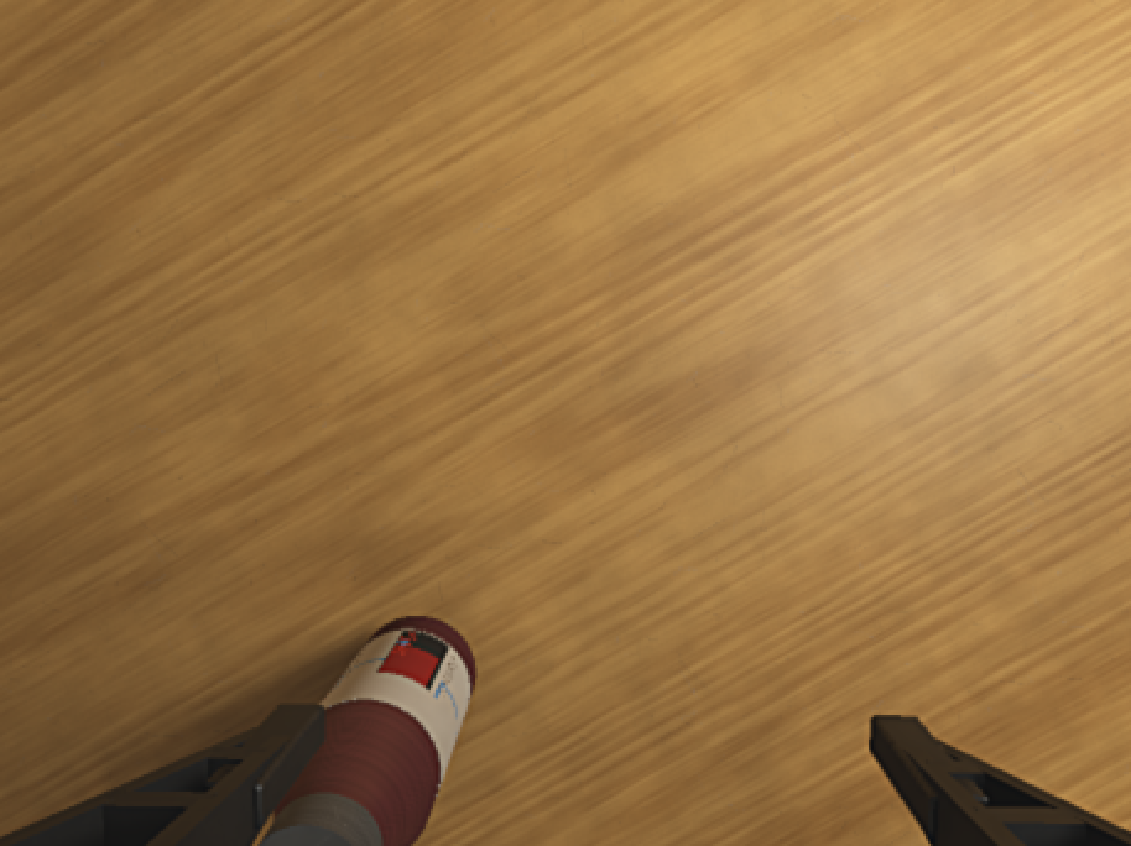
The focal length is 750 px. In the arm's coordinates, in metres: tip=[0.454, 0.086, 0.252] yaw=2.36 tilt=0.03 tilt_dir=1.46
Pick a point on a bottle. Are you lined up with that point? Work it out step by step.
Bottle: at (365, 777)
Where the gripper would land: (595, 522)
Offset right in the image ≈ -0.062 m
Offset up in the image ≈ -0.048 m
Image right, in the arm's axes = (cos(yaw), sin(yaw)) = (cos(2.36), sin(2.36)) = (-0.710, 0.704)
Image up, in the arm's axes = (-sin(yaw), cos(yaw)) = (-0.704, -0.710)
Move = offset right × image right + offset up × image up = -0.062 × (-0.710, 0.704) + (-0.048) × (-0.704, -0.710) = (0.078, -0.010) m
New position = tip + move = (0.454, 0.086) + (0.078, -0.010) = (0.532, 0.076) m
Length of the move = √(0.078² + (-0.010)²) = 0.079 m
Lined up (within 0.02 m)? 0.079 ≥ 0.02, so no
